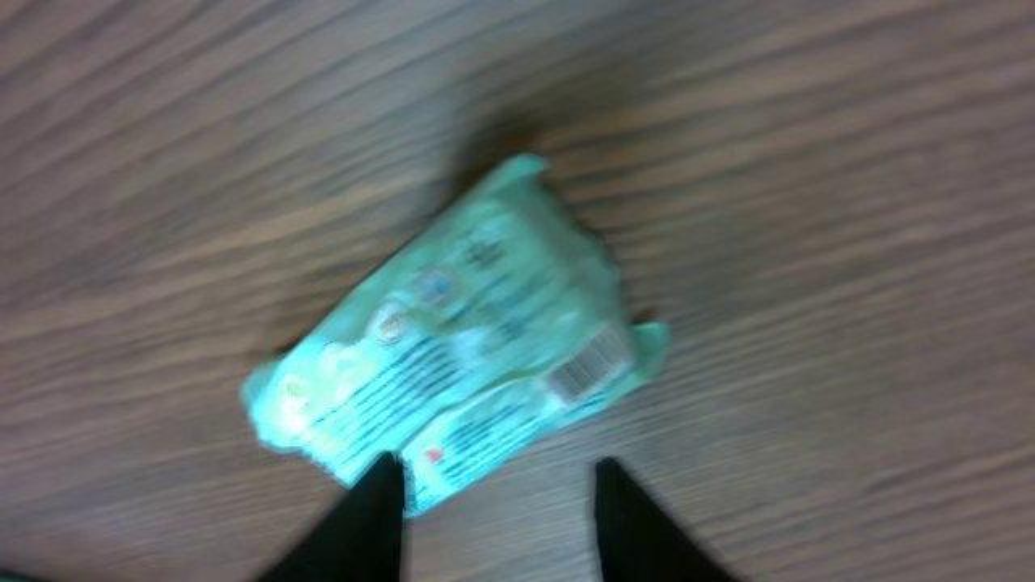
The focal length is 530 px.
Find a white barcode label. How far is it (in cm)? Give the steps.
Position in the image: (602, 361)
Edges: (560, 395), (628, 337)
Size in the image = sqrt((628 - 560)**2 + (395 - 337)**2) = 89 px
Real size ~ 2.5 cm
Depth = focal length * real size / size in the image = 530 * 2.5 / 89 = 14.9 cm
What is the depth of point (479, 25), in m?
0.14
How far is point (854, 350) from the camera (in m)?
0.17
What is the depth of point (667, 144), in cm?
15.0
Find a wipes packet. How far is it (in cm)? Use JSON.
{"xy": [479, 346], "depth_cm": 14.0}
